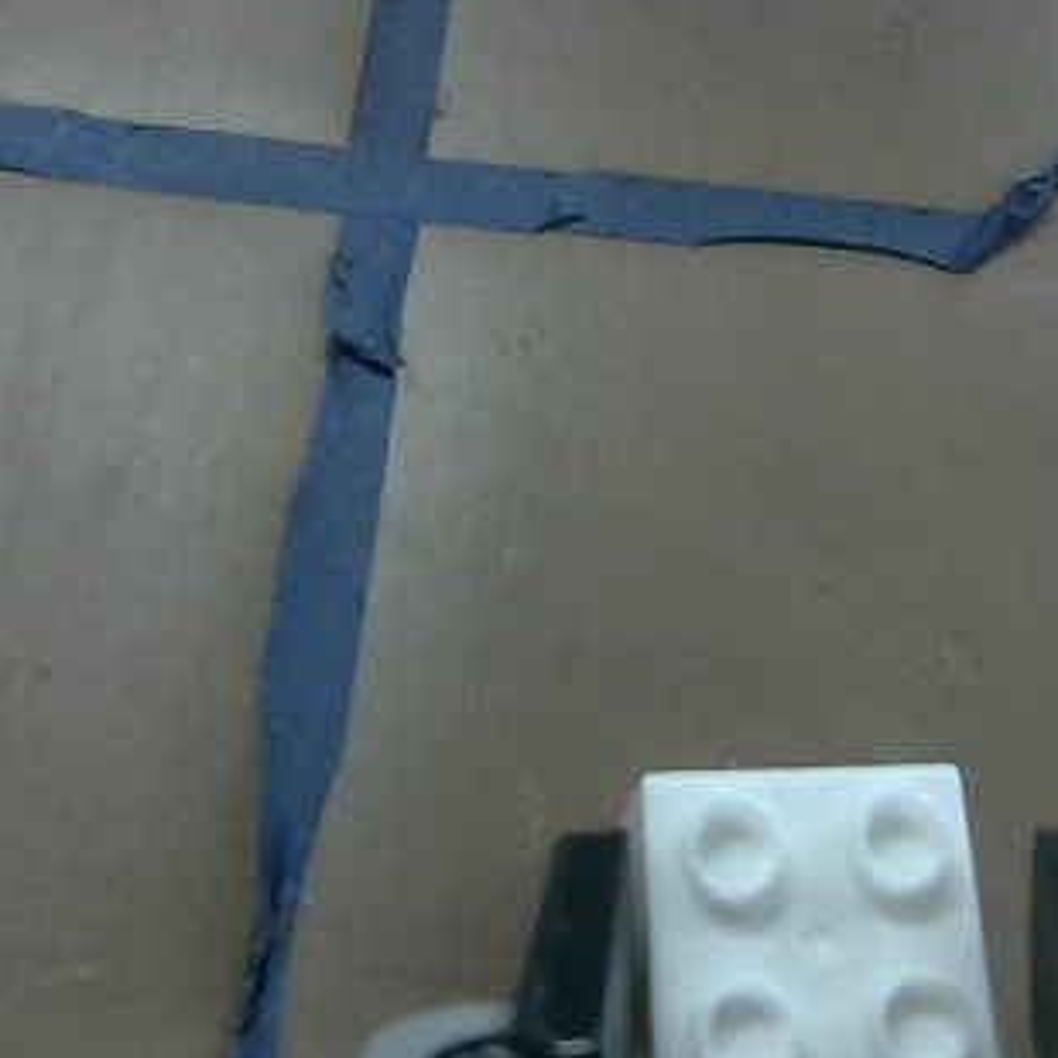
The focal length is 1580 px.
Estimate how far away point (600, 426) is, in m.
0.191
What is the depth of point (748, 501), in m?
0.189
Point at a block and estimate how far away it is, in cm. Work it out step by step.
Pixel: (820, 987)
Edge pixels: (647, 959), (979, 950)
Span in pixels = √((979 - 647)² + (959 - 950)²) = 332 px
Physical span ≈ 3.1 cm
Depth = focal length · physical span / span in pixels = 1580 · 3.1 / 332 = 14.8 cm
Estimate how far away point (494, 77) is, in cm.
21.4
